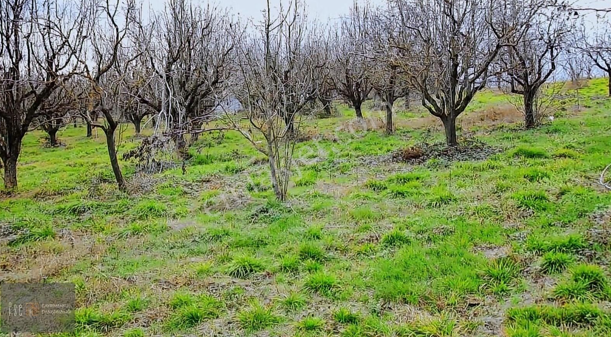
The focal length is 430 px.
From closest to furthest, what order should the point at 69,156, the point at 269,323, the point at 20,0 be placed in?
the point at 269,323 < the point at 20,0 < the point at 69,156

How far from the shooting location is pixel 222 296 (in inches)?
153

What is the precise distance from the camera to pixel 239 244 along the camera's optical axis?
16.8ft

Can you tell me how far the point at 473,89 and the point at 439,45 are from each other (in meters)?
1.46

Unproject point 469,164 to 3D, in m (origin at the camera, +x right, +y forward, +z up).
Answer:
(3.24, 8.49, 0.08)

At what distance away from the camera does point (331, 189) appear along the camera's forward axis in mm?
7553

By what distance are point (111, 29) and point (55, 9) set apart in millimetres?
1450

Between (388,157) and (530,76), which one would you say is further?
(530,76)

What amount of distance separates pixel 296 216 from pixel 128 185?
4329mm

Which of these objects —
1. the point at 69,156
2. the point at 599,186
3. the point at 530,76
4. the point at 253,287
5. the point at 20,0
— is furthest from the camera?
the point at 69,156

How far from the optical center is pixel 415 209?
6026 mm

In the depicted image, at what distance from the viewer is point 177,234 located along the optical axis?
568cm

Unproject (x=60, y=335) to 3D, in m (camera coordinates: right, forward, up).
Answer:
(-1.90, 3.34, -1.30)

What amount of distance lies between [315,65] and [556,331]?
10457mm

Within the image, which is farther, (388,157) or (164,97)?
(388,157)

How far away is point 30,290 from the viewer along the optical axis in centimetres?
414

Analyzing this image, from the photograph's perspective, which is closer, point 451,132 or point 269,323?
point 269,323

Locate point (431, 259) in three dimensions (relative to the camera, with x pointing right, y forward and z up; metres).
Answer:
(1.26, 4.29, -0.90)

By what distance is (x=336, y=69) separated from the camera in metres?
19.9

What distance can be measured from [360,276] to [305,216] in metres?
2.09

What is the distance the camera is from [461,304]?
137 inches

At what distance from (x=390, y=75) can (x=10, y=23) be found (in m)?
9.60

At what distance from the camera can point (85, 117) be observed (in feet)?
26.3
